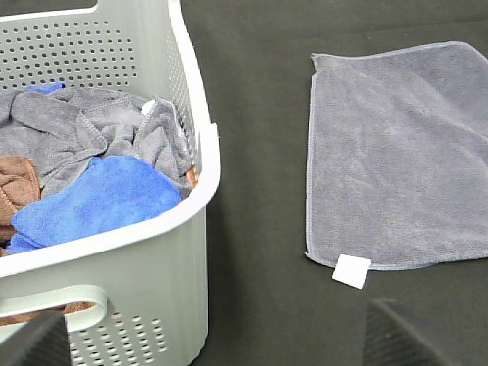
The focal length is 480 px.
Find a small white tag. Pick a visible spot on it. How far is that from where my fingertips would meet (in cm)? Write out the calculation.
Where the fingertips would meet: pixel (211, 340), depth ≈ 12.1 cm
Small white tag: pixel (352, 269), depth ≈ 43.0 cm
Ahead = object depth − fingertip depth = 43.0 − 12.1 = 30.9 cm
Right of the fingertips ≈ 12.5 cm
Down from the fingertips ≈ 1.8 cm
Straight-line distance = √(ahead² + right² + down²) = √(30.9² + 12.5² + 1.8²) = 33.4 cm
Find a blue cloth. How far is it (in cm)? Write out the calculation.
Location: (119, 193)
Edge pixels: (11, 219), (163, 176)
Size in the image = √((163 − 11)² + (219 − 176)²) = 158 px
Physical size ≈ 13.5 cm
Depth = focal length × physical size / size in the image = 480 × 13.5 / 158 = 41.0 cm
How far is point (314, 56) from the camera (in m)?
0.658
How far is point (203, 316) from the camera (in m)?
0.347
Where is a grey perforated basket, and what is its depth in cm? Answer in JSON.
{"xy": [142, 271], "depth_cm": 24.9}
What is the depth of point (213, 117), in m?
0.577
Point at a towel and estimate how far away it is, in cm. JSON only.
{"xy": [69, 126], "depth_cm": 48.1}
